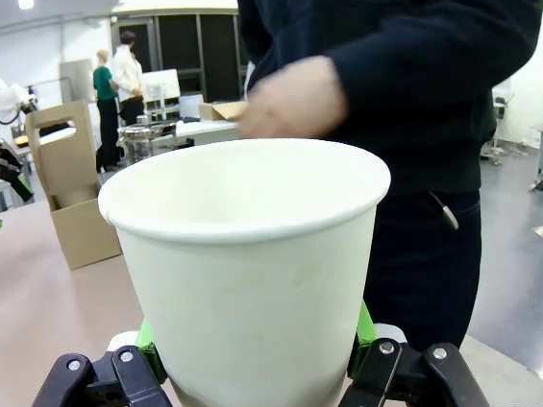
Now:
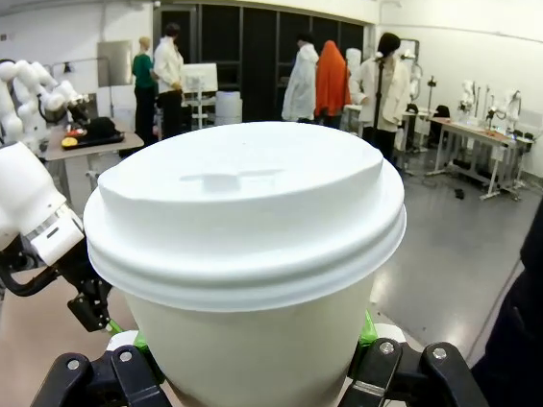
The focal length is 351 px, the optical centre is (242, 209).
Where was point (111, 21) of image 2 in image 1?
[71, 41]
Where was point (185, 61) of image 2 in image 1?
[145, 70]
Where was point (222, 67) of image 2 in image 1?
[184, 76]
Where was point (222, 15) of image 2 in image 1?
[179, 25]
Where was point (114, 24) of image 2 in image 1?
[74, 44]
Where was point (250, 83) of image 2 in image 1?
[213, 89]
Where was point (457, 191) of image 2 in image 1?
hidden
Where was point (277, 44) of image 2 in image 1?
[236, 47]
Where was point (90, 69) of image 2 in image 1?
[54, 90]
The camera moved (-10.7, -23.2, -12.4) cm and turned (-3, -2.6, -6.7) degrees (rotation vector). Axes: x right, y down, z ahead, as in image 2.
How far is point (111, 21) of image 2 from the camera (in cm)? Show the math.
In image 1: (71, 41)
Lens distortion: too large to triangulate
Depth by eye ≈ 504.6 cm
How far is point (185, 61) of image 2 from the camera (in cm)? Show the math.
In image 1: (145, 70)
Lens distortion: too large to triangulate
Depth by eye ≈ 588.0 cm
